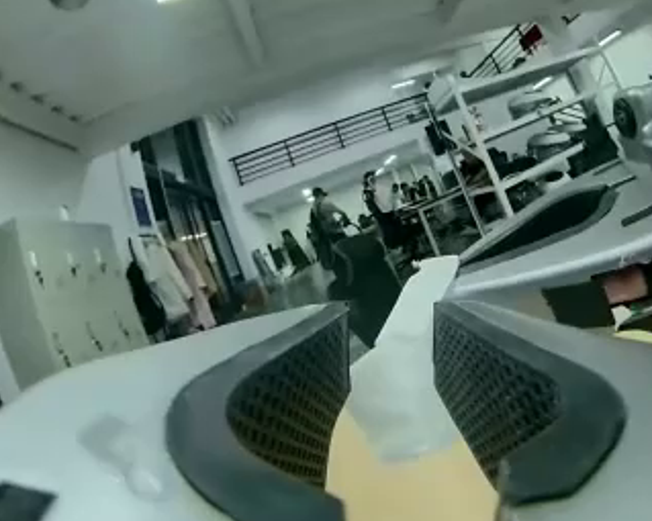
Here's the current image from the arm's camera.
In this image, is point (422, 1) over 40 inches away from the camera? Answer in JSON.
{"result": true}
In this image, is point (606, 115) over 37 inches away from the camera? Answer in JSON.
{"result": true}
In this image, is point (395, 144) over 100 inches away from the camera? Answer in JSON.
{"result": true}
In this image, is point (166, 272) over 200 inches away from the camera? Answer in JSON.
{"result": false}
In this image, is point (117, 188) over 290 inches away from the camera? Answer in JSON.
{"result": false}
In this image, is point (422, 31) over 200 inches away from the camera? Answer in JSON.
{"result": false}
